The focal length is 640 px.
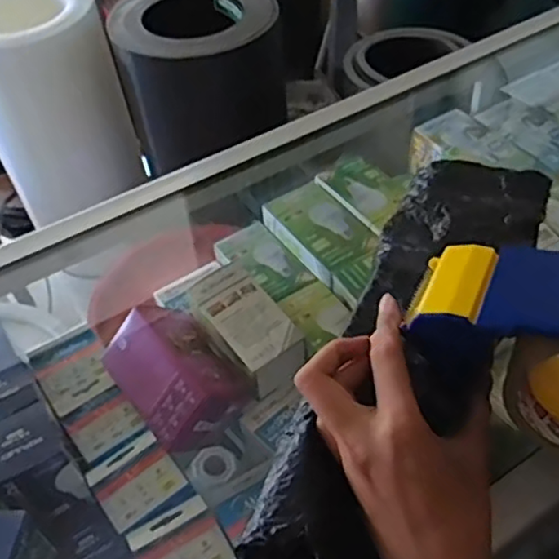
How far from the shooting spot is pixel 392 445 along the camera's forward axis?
0.269 m

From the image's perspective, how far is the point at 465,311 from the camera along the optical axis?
0.960 ft

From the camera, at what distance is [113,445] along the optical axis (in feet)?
1.697

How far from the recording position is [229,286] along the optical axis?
54.6 centimetres

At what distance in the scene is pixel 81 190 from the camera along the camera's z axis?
3.580ft

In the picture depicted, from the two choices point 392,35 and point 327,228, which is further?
point 392,35

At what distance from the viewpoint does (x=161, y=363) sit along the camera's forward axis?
0.514 meters

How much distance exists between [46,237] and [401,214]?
0.974 ft

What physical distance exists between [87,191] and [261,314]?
0.667m

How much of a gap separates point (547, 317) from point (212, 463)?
592 mm

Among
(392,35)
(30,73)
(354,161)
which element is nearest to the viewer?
(354,161)

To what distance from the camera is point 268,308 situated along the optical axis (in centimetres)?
53.2

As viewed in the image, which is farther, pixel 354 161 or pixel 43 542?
pixel 354 161

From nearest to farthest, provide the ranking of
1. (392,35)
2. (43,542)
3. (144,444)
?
(43,542)
(144,444)
(392,35)

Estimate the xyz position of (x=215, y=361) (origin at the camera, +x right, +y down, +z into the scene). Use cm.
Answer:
(-5.3, 6.9, 53.2)

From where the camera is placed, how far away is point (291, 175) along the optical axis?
669mm

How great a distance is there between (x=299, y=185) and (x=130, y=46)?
14.00 inches

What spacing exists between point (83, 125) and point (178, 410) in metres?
0.693

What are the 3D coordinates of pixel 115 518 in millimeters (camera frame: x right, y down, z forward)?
(-123, 180, 473)

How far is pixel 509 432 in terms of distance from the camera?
343 mm

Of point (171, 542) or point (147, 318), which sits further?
point (147, 318)

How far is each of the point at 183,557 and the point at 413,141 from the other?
19.03 inches

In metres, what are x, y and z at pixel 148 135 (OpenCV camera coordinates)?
(-0.190, -0.209, 0.967)
